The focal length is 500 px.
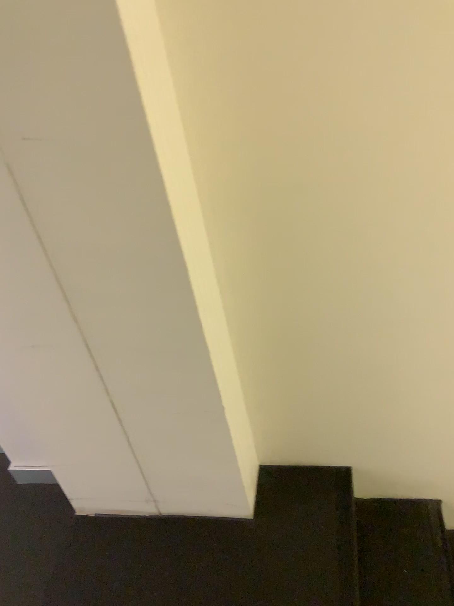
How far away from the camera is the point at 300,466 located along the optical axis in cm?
161

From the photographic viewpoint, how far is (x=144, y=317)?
1098 millimetres

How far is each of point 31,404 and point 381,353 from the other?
929 mm

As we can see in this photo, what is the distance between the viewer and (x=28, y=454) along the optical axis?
1.66 meters

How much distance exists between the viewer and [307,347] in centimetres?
133

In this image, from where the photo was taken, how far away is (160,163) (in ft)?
2.93

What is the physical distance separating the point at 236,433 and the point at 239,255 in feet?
1.68

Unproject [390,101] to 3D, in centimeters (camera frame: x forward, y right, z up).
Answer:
(94, 30, 37)

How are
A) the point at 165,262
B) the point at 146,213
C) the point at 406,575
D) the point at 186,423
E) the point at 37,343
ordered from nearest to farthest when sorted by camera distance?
the point at 146,213
the point at 165,262
the point at 37,343
the point at 186,423
the point at 406,575

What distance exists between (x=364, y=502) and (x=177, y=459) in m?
0.68

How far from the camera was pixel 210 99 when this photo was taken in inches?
38.9

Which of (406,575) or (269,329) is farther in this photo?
(406,575)

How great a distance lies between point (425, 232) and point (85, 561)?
130cm

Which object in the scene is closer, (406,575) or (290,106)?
(290,106)

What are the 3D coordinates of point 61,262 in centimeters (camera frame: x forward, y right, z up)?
(104, -34, 8)

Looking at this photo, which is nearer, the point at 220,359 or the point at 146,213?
the point at 146,213

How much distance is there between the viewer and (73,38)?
0.78 metres

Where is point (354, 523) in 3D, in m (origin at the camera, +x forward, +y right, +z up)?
(1.59, 0.40, -0.70)

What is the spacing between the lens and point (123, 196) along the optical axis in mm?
930

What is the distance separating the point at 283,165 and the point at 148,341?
481mm

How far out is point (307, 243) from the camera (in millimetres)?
1146

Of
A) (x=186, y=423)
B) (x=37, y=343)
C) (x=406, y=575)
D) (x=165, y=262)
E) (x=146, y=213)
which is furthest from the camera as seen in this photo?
(x=406, y=575)

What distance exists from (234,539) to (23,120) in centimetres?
121
